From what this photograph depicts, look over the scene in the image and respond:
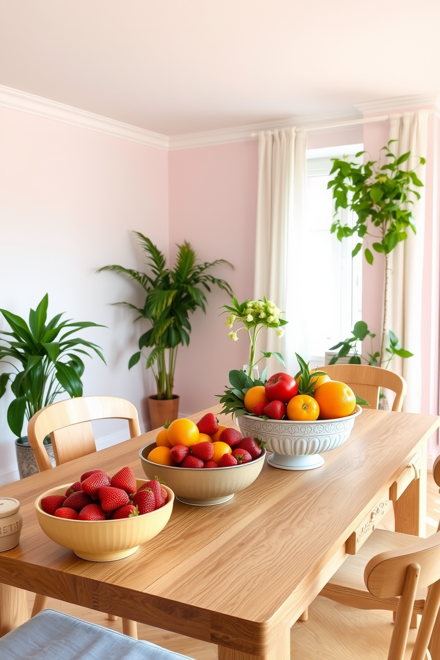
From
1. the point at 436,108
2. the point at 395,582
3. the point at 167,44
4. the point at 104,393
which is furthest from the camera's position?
the point at 104,393

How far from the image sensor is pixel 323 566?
1.13 metres

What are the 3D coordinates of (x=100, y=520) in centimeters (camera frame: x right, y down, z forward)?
(-21, 34, 105)

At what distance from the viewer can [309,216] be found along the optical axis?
4906 millimetres

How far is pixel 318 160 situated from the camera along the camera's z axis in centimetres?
477

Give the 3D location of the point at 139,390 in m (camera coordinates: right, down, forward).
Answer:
(-0.69, 0.52, 5.04)

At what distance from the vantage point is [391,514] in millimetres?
3344

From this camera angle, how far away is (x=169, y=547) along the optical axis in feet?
3.82

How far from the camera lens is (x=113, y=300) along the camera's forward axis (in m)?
4.70

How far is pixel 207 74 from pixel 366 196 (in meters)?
1.28

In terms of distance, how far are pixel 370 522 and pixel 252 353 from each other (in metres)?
0.73

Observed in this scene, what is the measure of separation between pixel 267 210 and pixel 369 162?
3.40 ft

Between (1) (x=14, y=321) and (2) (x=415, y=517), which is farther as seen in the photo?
(1) (x=14, y=321)

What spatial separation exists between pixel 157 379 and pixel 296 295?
54.2 inches

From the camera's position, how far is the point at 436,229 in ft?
13.3

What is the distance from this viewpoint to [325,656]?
2.08 m

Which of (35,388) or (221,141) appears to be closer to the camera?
(35,388)

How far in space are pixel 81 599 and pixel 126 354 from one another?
3.86 m

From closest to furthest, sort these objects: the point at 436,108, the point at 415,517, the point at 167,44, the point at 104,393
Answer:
the point at 415,517 → the point at 167,44 → the point at 436,108 → the point at 104,393

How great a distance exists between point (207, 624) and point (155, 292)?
3.87m

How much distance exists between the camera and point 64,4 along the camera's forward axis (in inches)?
101

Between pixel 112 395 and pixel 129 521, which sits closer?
pixel 129 521

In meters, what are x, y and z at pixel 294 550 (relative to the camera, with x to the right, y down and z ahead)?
(0.15, 0.43, 1.15)
